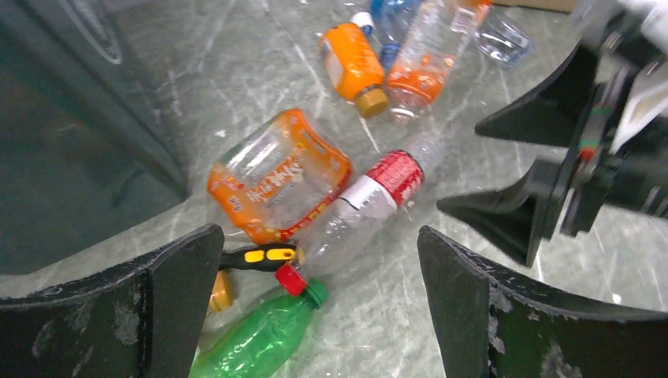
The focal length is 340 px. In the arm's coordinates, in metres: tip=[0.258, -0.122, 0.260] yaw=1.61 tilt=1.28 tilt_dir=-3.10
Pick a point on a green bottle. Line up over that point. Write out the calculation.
Green bottle: pixel (258, 344)
Going straight down, the gripper lands at: (327, 288)
Offset right in the picture ≈ -0.062 m
Offset up in the picture ≈ -0.054 m
Picture right, in the arm's axes = (cos(yaw), sin(yaw)) = (cos(1.61), sin(1.61)) = (-0.039, 0.999)
Picture up, in the arm's axes = (-sin(yaw), cos(yaw)) = (-0.999, -0.039)
Move = offset right × picture right + offset up × picture up = -0.062 × (-0.039, 0.999) + (-0.054) × (-0.999, -0.039) = (0.056, -0.060) m
Goal = tip + move = (0.258, -0.122) + (0.056, -0.060) = (0.314, -0.182) m
Distance to move = √(0.056² + (-0.060)²) = 0.082 m
Lined up to begin with (within 0.02 m)? 0.082 ≥ 0.02, so no
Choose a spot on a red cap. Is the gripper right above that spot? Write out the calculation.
Red cap: pixel (288, 277)
Going straight down, the gripper lands at: (327, 288)
Offset right in the picture ≈ -0.037 m
Offset up in the picture ≈ 0.007 m
Picture right, in the arm's axes = (cos(yaw), sin(yaw)) = (cos(1.61), sin(1.61)) = (-0.039, 0.999)
Picture up, in the arm's axes = (-sin(yaw), cos(yaw)) = (-0.999, -0.039)
Move = offset right × picture right + offset up × picture up = -0.037 × (-0.039, 0.999) + 0.007 × (-0.999, -0.039) = (-0.006, -0.037) m
Goal = tip + move = (0.258, -0.122) + (-0.006, -0.037) = (0.252, -0.159) m
Distance to move = √((-0.006)² + (-0.037)²) = 0.037 m
Lined up (within 0.02 m)? 0.037 ≥ 0.02, so no
